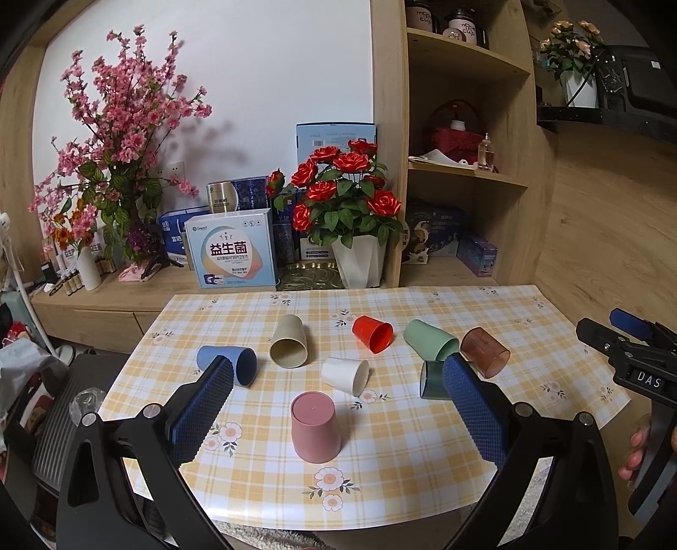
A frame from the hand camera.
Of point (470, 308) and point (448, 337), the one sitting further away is point (470, 308).
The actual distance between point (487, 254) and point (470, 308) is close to 29.2 centimetres.
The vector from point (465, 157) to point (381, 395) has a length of 77.2 centimetres.
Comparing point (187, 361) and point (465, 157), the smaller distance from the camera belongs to point (187, 361).
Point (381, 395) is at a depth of 41.9 centimetres.
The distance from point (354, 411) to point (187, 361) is 36.3 centimetres.
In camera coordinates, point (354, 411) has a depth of 39.0 centimetres.
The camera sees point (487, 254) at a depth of 81.2 centimetres.
